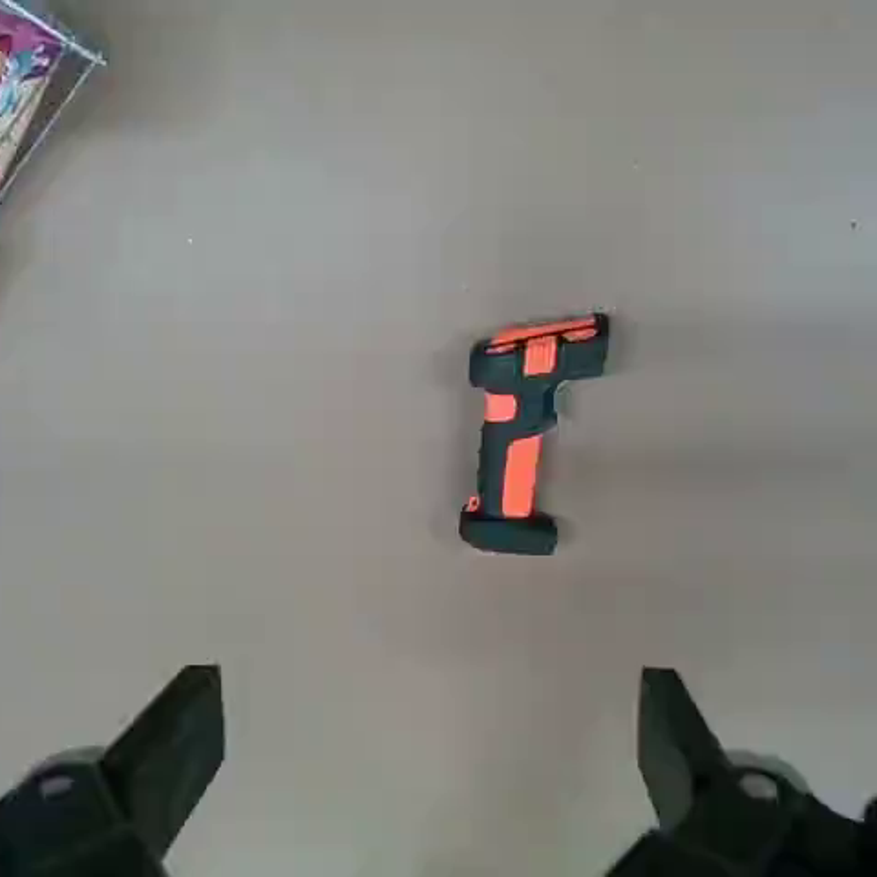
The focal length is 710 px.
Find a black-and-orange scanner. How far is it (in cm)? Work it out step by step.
Location: (523, 433)
Edge pixels: (527, 555), (540, 321)
Size in the image = √((540 − 527)² + (555 − 321)²) = 234 px
Real size ≈ 18.5 cm
Distance = focal length × real size / size in the image = 710 × 18.5 / 234 = 56.1 cm
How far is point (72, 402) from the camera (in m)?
0.576
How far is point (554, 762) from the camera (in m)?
0.651
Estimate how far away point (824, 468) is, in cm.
58.3
